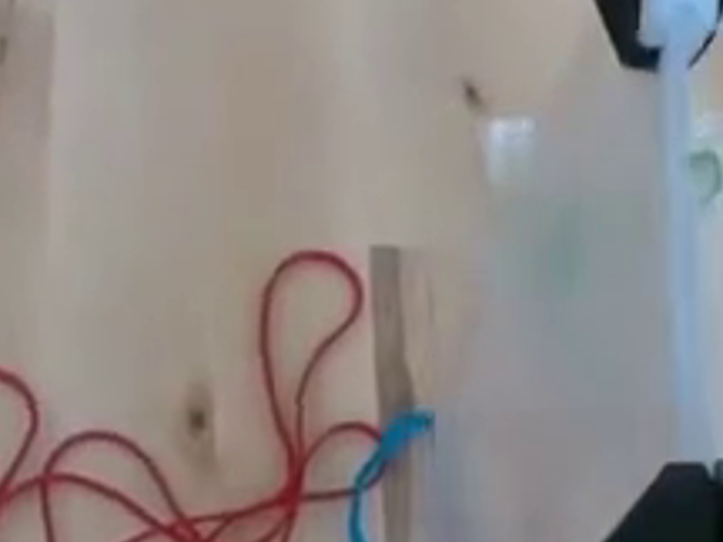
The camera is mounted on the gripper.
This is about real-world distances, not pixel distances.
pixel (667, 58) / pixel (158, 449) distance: 208mm
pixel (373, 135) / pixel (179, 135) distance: 59mm
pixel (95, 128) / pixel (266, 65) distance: 55mm
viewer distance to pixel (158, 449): 307mm
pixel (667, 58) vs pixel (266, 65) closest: pixel (667, 58)
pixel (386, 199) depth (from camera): 349mm
